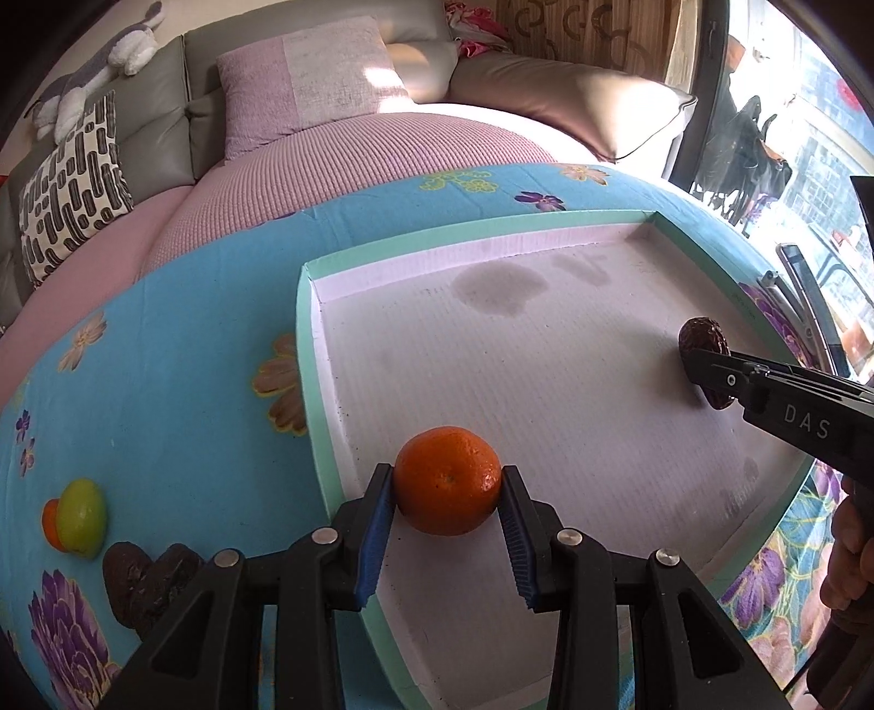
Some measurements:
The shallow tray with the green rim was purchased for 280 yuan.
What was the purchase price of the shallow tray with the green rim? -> 280 yuan
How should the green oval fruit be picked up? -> It should be gripped gently around its sides to avoid bruising it.
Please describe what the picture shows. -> A gripper holds an orange fruit over a shallow white tray with a green rim on a blue flowered cloth, while a second gripper holds a dark brown wrinkled object, with a sofa in the background.
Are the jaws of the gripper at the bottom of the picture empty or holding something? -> Holding something
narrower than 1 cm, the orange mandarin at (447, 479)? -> No.
